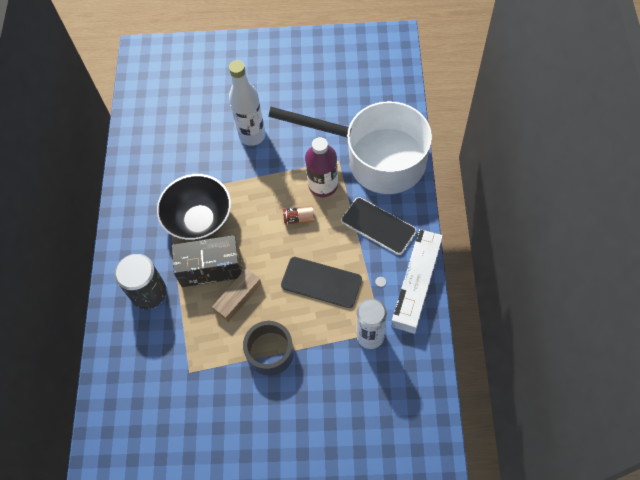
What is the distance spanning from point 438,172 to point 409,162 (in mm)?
755

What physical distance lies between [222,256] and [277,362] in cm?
23.3

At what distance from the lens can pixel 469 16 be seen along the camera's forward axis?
256.0 centimetres

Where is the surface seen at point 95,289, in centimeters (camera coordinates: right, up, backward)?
(-45.2, -10.0, -146.6)

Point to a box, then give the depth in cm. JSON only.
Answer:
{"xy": [416, 281], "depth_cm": 140.0}

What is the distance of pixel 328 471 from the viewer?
129.0cm

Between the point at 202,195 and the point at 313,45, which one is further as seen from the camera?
the point at 313,45

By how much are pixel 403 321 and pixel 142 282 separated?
1.611 ft

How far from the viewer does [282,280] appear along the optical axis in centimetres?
144.6

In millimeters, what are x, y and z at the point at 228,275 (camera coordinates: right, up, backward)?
(-181, -70, -1439)

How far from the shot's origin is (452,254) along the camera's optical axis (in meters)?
2.16

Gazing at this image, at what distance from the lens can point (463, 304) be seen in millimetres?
2093

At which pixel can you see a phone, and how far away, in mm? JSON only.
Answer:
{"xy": [378, 226], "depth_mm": 1488}

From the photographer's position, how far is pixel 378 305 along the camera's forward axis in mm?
1279

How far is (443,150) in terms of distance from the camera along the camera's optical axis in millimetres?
2323

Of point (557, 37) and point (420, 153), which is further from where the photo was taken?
point (420, 153)

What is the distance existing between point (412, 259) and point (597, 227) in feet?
1.35

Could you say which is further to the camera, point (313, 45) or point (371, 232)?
point (313, 45)

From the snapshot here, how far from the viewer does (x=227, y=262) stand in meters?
1.40
